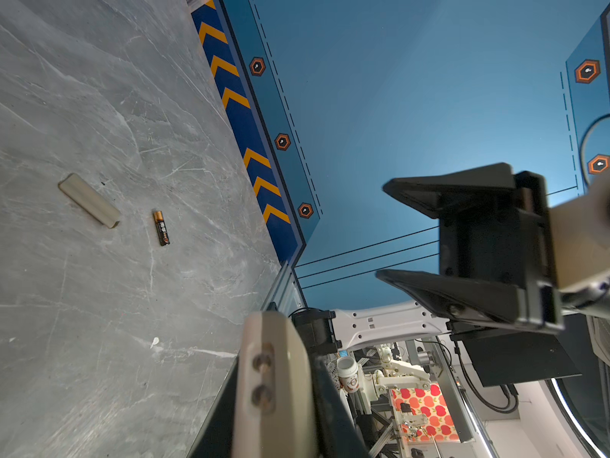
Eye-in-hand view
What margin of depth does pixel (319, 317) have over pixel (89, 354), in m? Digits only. 0.262
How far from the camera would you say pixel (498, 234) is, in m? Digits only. 0.195
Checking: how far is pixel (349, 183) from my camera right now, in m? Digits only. 0.734
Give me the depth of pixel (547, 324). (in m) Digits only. 0.175
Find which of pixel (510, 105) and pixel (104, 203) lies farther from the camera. pixel (510, 105)
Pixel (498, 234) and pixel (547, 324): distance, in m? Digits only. 0.056
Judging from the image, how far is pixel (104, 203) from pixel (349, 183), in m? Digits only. 0.594
